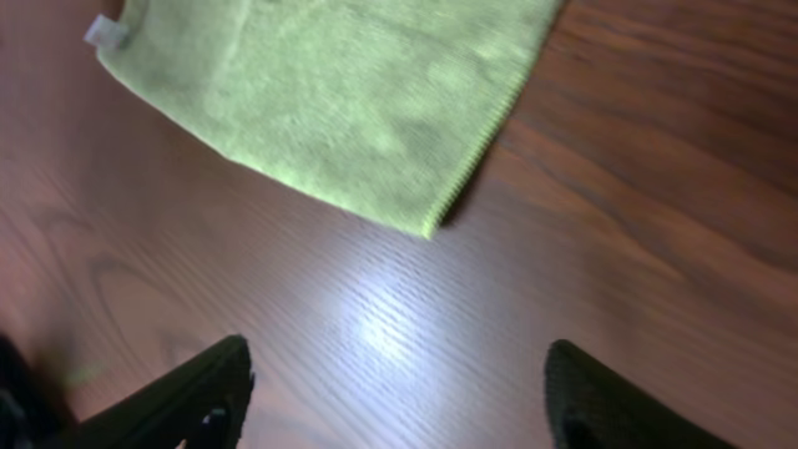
### To fix the centring error on the small white tag @ (106, 33), should the camera be rotated left or right?
Left

### Which vertical line of a 3x3 composition grid lies closer to the small white tag @ (106, 33): right or left?
Left

